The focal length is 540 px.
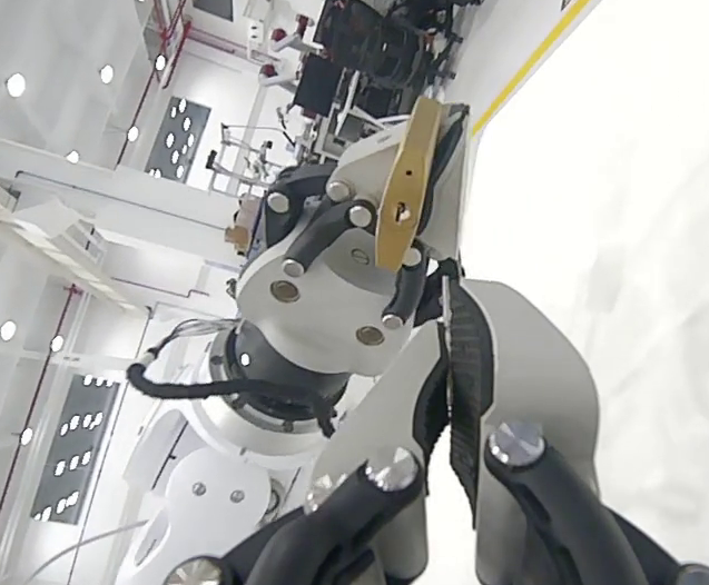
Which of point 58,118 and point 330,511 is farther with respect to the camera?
point 58,118

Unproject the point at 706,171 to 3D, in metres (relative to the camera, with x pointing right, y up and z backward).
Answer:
(0.188, 0.066, -0.262)

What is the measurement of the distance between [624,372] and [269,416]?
0.199 meters

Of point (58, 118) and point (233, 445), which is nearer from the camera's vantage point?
point (233, 445)

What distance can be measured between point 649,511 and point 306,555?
243 millimetres

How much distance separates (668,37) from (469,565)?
41.8 centimetres

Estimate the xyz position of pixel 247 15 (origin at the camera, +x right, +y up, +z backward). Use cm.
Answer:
(-110.8, 300.6, -599.3)

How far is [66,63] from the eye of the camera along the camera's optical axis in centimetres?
493.9

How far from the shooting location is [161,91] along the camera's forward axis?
21.098 ft

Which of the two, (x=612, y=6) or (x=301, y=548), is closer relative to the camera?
(x=301, y=548)

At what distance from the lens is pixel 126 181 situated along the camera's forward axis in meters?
4.480

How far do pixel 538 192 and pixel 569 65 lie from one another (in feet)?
0.388

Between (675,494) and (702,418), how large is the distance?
39 millimetres

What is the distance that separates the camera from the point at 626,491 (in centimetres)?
26.3

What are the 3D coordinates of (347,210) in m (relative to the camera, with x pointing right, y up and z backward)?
(0.000, 0.030, -0.195)

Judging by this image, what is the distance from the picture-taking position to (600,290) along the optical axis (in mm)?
331

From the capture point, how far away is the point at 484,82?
10.420 ft

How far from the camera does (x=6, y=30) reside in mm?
4105

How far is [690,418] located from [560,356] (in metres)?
0.190

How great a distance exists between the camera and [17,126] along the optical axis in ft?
14.761

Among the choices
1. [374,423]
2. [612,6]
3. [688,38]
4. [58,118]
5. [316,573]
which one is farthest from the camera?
[58,118]

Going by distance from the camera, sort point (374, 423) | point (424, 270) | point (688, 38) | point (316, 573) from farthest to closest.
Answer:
point (688, 38), point (424, 270), point (374, 423), point (316, 573)

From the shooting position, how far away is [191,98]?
6421 mm
